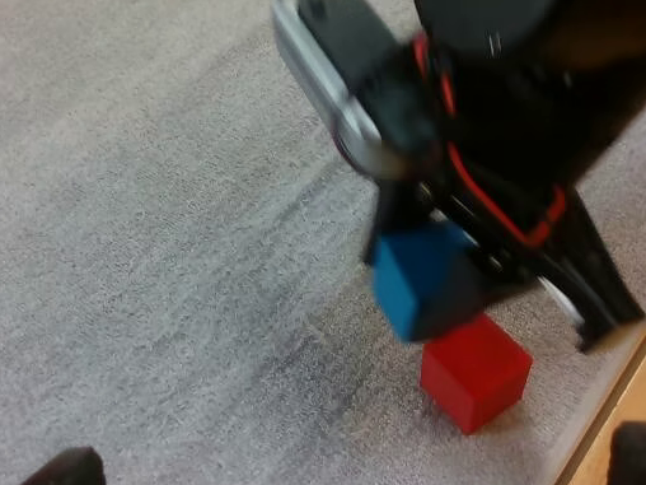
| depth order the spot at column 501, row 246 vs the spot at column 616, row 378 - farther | the spot at column 616, row 378 |
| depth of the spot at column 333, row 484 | 392 millimetres |
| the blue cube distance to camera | 339 millimetres |
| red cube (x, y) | column 477, row 373 |
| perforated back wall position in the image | not in view |
